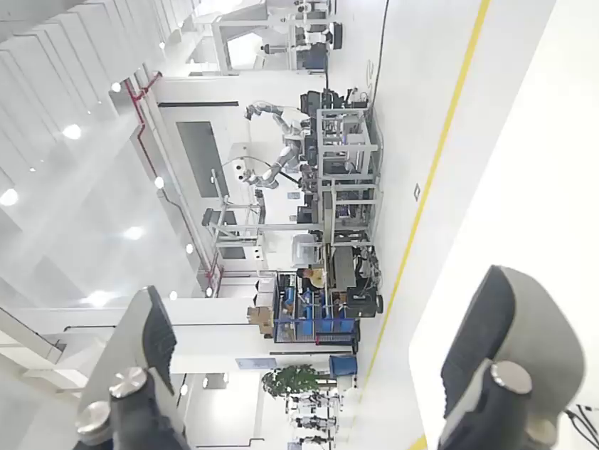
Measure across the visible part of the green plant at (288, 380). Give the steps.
Actual span ≈ 107.2 cm
Edge pixels: (262, 385), (316, 376)
Span in pixels = √((316 - 262)² + (385 - 376)²) = 55 px
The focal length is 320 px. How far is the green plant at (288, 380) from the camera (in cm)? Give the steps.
Distance = focal length × actual span / span in pixels = 320 × 107.2 / 55 = 623.7 cm
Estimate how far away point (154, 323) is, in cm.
10.4
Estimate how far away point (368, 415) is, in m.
4.735
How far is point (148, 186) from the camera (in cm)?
634.7
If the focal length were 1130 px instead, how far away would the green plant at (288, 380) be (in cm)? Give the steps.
Distance = focal length × actual span / span in pixels = 1130 × 107.2 / 55 = 2202.5 cm
